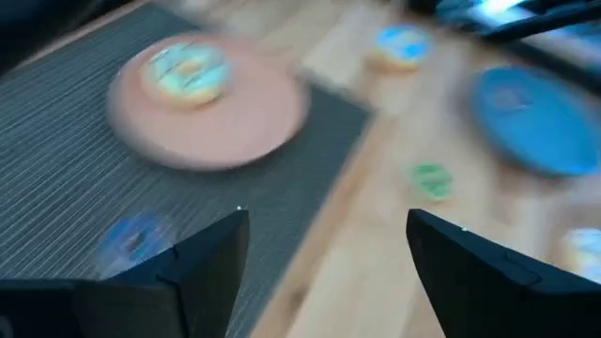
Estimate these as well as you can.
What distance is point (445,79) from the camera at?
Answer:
47.9 cm
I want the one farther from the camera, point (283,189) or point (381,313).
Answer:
Point (283,189)
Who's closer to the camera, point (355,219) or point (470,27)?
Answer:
Point (355,219)
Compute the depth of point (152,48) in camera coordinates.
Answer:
34.3 cm
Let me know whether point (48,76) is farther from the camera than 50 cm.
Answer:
Nope
